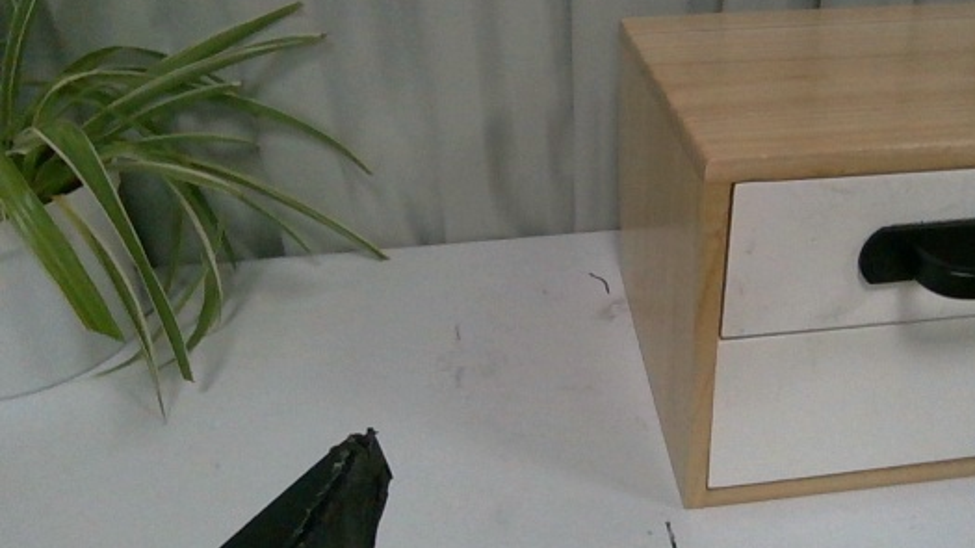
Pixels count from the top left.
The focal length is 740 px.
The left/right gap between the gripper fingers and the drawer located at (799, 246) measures 8.1 cm right.
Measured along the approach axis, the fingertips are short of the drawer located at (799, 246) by 20.6 cm.
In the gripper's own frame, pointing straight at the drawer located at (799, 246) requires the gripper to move down.
